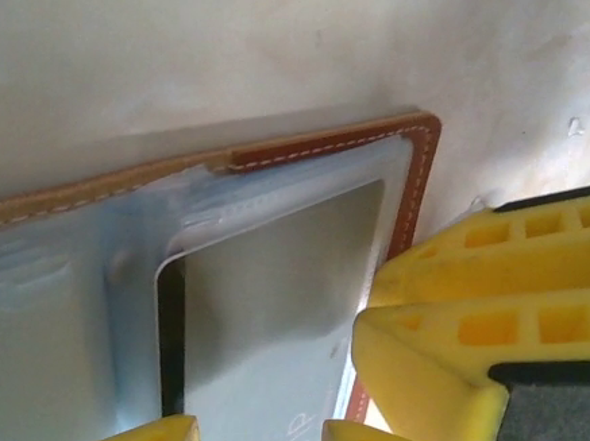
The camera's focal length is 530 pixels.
**Pixel (548,366) is less than 4 centimetres from camera, true?**
no

**Pixel (266,60) is less than 4.5 centimetres from camera, true?**
no

**Pixel (493,215) is less than 6 centimetres from camera, true?**
no

**Pixel (191,294) is less than 5 centimetres from camera, true?**
no

**Pixel (520,186) is less than 8 centimetres from camera, true?**
no

